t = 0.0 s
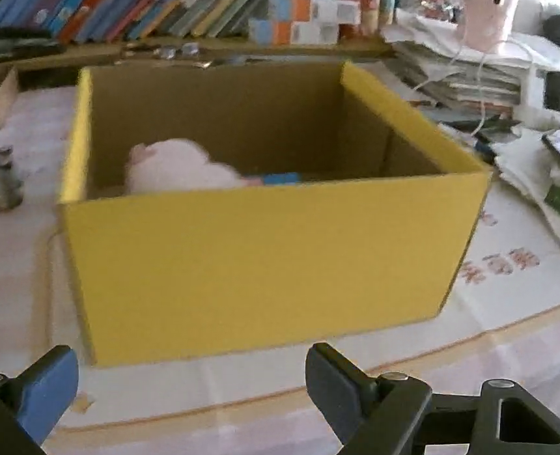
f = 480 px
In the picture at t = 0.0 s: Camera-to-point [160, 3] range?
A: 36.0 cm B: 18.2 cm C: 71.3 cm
C
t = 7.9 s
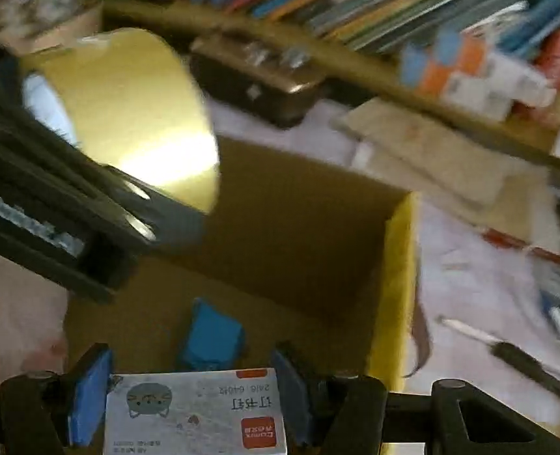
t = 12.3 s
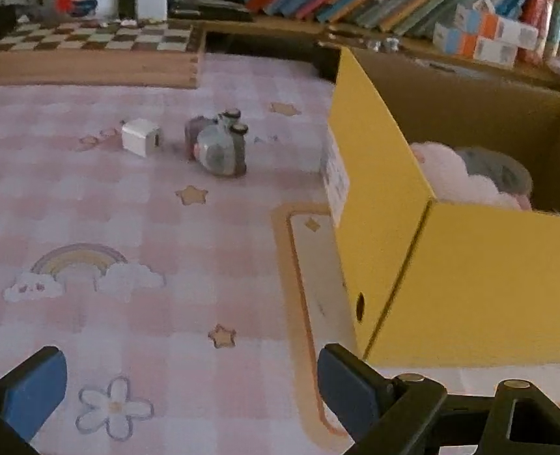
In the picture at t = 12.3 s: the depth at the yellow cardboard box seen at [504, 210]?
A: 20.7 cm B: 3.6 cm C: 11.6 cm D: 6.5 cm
A
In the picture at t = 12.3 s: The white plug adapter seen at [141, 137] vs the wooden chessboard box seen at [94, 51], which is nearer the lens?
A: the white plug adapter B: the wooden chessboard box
A
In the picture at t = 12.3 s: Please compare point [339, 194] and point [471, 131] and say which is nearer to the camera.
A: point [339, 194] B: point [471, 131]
A
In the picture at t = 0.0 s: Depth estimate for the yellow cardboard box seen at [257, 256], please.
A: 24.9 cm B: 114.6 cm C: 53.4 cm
A
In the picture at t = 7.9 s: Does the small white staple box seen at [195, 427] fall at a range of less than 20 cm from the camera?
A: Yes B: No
A
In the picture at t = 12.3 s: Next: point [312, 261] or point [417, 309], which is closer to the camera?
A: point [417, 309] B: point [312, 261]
A
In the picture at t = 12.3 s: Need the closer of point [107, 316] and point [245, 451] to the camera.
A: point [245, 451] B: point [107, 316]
A
